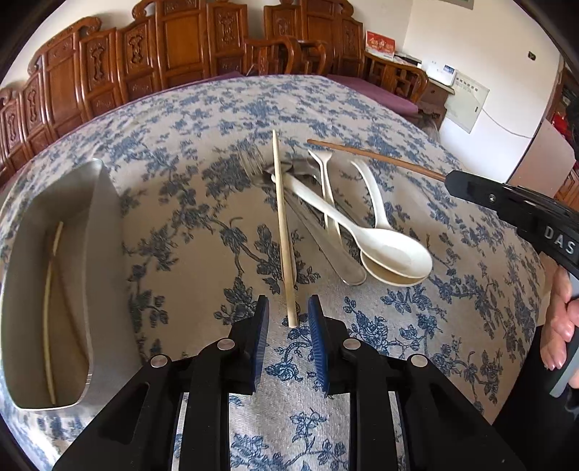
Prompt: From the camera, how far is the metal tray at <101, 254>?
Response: Somewhere near 10.7 centimeters.

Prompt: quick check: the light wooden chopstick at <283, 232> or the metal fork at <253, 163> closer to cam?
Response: It looks like the light wooden chopstick is nearer.

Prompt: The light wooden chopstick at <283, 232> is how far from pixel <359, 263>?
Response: Around 5.9 centimeters.

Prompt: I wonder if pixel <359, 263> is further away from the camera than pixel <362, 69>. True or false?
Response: False.

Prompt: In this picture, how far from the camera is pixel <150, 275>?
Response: It's about 14.2 centimeters away.

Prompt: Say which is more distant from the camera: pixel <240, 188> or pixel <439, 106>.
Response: I'd go with pixel <439, 106>.

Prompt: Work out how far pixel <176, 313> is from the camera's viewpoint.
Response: The camera is 13.0 centimeters from pixel <176, 313>.

